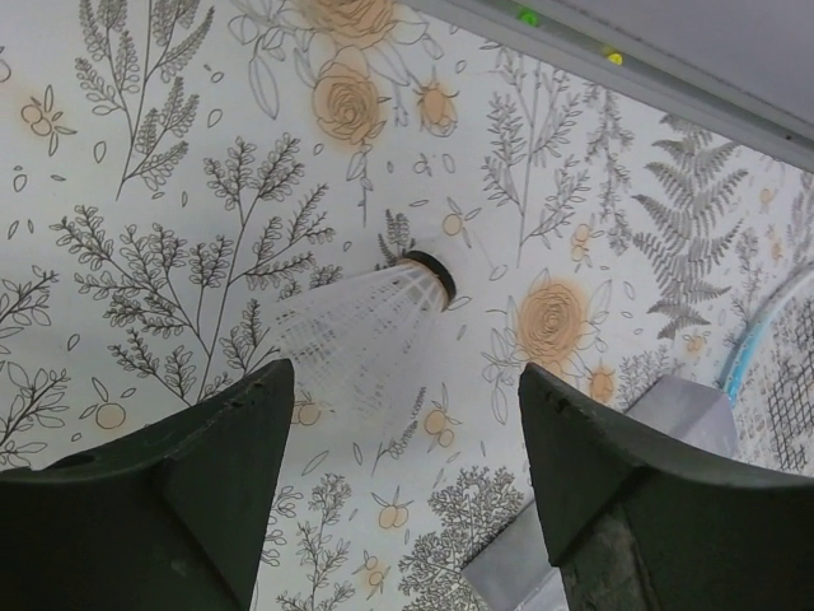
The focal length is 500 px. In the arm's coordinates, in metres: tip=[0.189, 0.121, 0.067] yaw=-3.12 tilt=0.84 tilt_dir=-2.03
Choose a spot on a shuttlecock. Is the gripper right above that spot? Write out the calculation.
Shuttlecock: pixel (354, 334)
Where the gripper would land: (338, 338)
Error right in the picture ≈ 0.007 m
Error up in the picture ≈ 0.001 m
Picture right, in the arm's axes = (cos(yaw), sin(yaw)) = (cos(-3.12), sin(-3.12)) = (-1.000, -0.022)
Picture up, in the arm's axes = (-sin(yaw), cos(yaw)) = (0.022, -1.000)
Move = error right · picture right + error up · picture up = 0.007 · (-1.000, -0.022) + 0.001 · (0.022, -1.000) = (-0.007, -0.001) m
Target = tip + move = (0.189, 0.121) + (-0.007, -0.001) = (0.182, 0.120) m
Length of the move = √((-0.007)² + (-0.001)²) = 0.007 m
Lined up (within 0.02 m)? 0.007 < 0.02, so yes
